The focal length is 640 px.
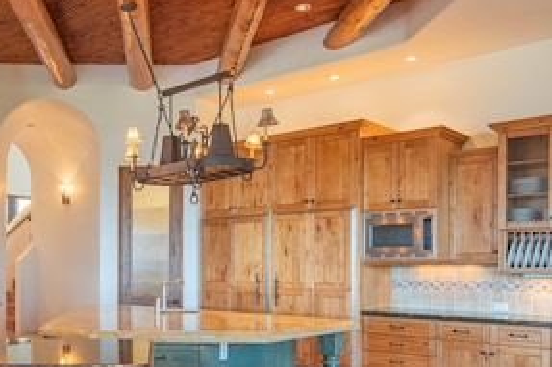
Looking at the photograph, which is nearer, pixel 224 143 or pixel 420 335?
pixel 224 143

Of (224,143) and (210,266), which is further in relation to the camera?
(210,266)

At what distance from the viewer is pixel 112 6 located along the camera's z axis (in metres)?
5.63

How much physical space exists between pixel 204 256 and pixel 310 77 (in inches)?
89.6

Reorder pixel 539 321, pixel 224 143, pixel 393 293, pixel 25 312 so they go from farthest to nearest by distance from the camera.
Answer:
1. pixel 25 312
2. pixel 393 293
3. pixel 539 321
4. pixel 224 143

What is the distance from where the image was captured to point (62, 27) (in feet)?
20.0

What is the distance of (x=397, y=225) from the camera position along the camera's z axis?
20.1 feet

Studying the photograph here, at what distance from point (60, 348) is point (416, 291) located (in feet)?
16.1

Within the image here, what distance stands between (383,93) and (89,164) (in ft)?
12.1

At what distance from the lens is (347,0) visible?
19.1ft

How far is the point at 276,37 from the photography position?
687 centimetres

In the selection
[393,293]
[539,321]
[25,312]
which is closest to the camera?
[539,321]

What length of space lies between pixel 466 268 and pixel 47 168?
5748mm

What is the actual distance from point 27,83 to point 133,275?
8.61 ft

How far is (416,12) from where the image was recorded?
5.78 m

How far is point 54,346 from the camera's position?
1988mm

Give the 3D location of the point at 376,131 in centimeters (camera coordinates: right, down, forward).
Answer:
(95, -52, 668)

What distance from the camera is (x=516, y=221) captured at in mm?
5616

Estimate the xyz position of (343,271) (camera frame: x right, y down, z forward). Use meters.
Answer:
(0.60, 0.83, 6.22)

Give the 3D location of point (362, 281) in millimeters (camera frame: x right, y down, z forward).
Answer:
(765, 909, 6204)

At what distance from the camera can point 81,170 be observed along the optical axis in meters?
8.21

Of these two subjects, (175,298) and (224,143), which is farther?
(175,298)

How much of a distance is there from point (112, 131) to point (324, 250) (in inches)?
116
